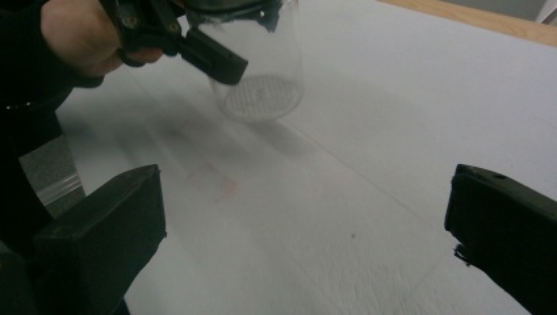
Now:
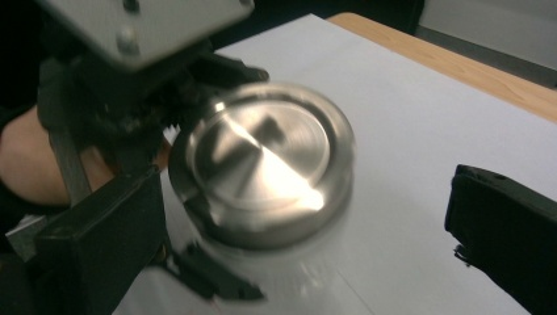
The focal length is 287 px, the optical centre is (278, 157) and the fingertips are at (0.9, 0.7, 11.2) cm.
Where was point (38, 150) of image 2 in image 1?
[75, 8]
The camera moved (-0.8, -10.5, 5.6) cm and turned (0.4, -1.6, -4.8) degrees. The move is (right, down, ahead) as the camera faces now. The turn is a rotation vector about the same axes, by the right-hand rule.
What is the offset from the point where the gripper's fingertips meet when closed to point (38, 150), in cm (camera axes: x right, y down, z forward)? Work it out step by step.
Same point in image 1: (75, 8)
Lens distortion: small
Corrected for the turn = (75, 8) rotated by (-0.4, 1.6, 4.8) degrees = (100, -3)
Disparity in y = -3 - 150 = -153 px
Pixels from centre = -3 - 157 = -160 px
Depth = (focal length × move down - pixels from centre × move ahead) / disparity = (287 × (-10.5) - (-160) × 5.6) / (-153) = (-3013.5 - (-896)) / (-153) = -2117.5 / (-153) = 13.8 cm
Right of the camera ≈ -11.7 cm
Down from the camera ≈ -0.3 cm
From the fingertips = (right, down, depth) - fingertips = (-11.7, -0.3, 13.8) - (0.9, 0.7, 11.2) = (-12.6, -1.0, 2.6) cm
Would the fingertips close on that exact spot? no
